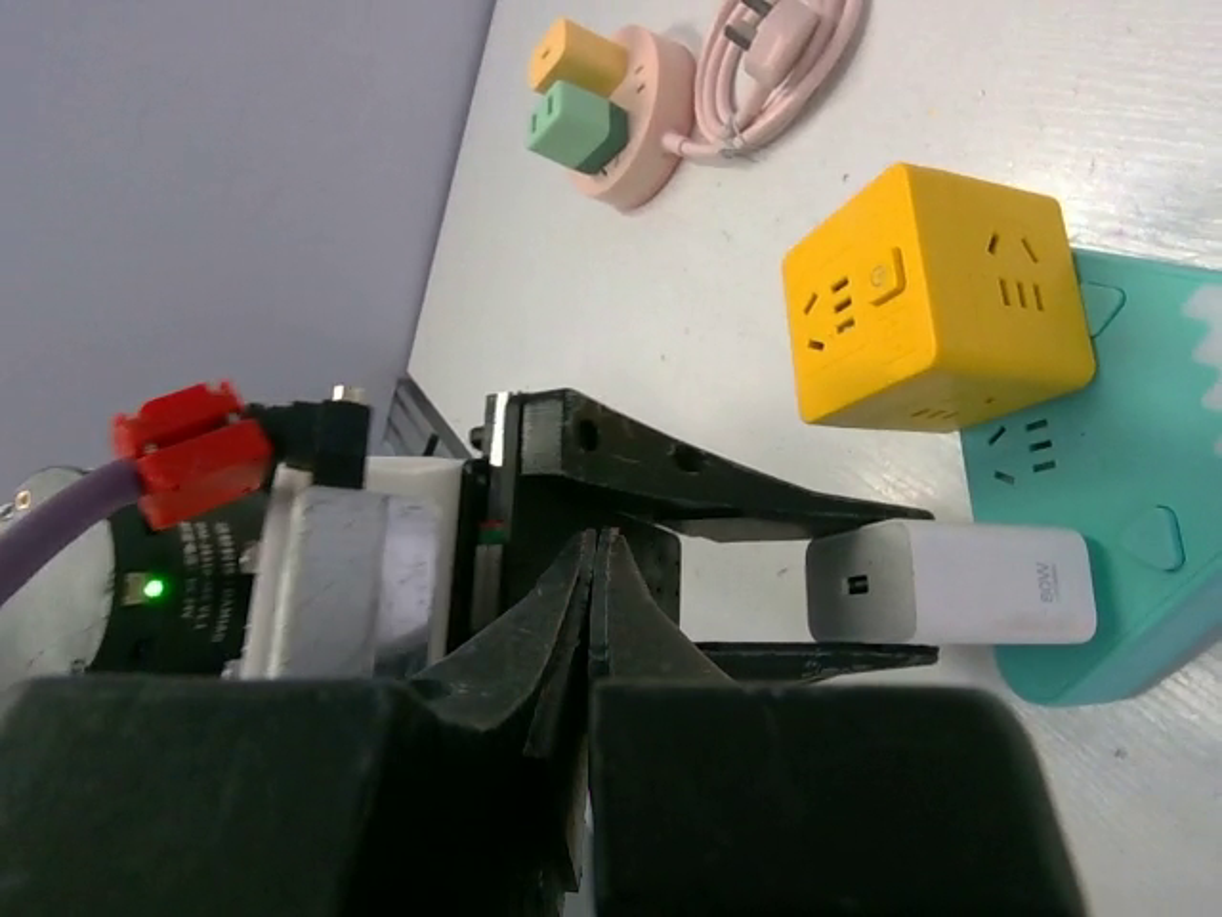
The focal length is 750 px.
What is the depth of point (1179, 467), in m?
0.187
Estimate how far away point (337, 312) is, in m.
0.745
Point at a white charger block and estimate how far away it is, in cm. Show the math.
Pixel: (902, 581)
Edges: (950, 524), (950, 642)
Size in the image = 642 − 524 = 118 px
Physical size ≈ 3.0 cm
Distance = focal length × physical size / size in the image = 750 × 3.0 / 118 = 19.1 cm
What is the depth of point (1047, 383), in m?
0.203
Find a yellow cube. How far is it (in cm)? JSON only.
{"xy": [930, 297], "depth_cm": 18.9}
